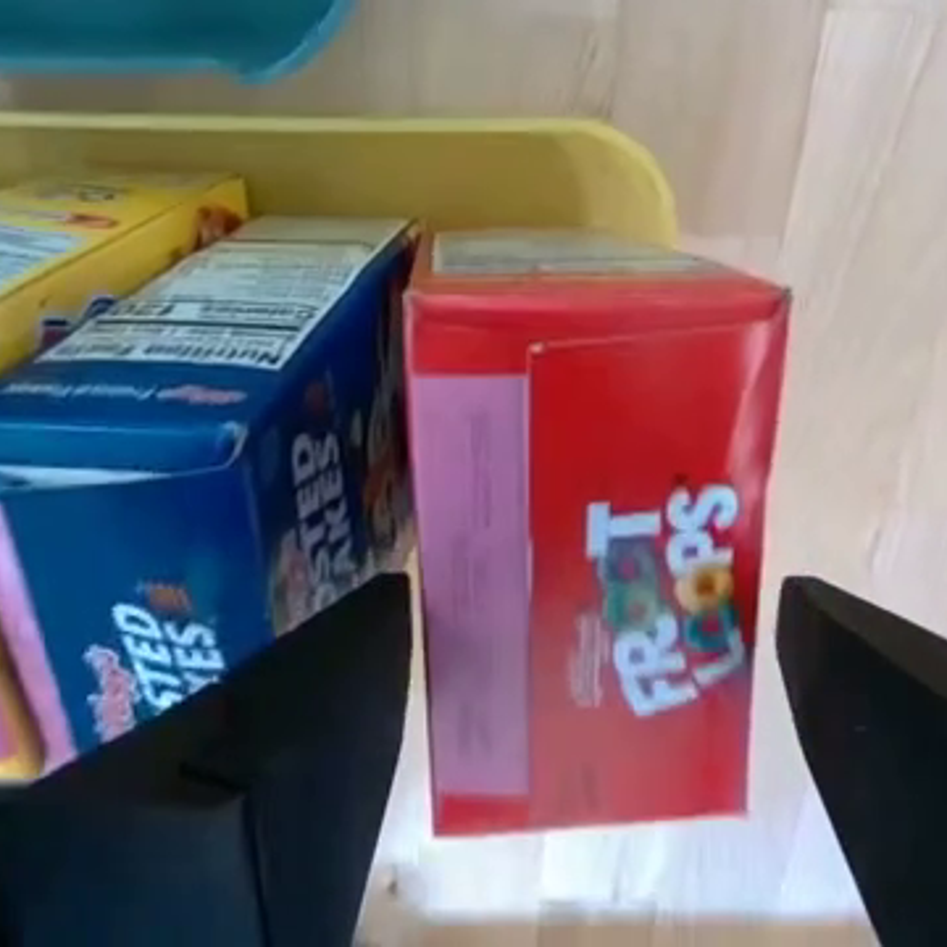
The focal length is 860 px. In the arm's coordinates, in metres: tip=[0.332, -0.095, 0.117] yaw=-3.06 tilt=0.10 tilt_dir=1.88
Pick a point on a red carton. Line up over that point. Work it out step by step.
Red carton: at (593, 527)
Spot straight below the gripper: (607, 616)
Offset right in the picture ≈ -0.003 m
Offset up in the picture ≈ 0.014 m
Picture right, in the arm's axes = (cos(yaw), sin(yaw)) = (cos(-3.06), sin(-3.06)) = (-0.997, -0.082)
Picture up, in the arm's axes = (-sin(yaw), cos(yaw)) = (0.082, -0.997)
Move = offset right * picture right + offset up * picture up = -0.003 * (-0.997, -0.082) + 0.014 * (0.082, -0.997) = (0.004, -0.014) m
Goal = tip + move = (0.332, -0.095) + (0.004, -0.014) = (0.336, -0.109) m
Distance to move = sqrt(0.004^2 + (-0.014)^2) = 0.015 m
Lined up before moving (within 0.02 m)? 0.015 < 0.02, so yes
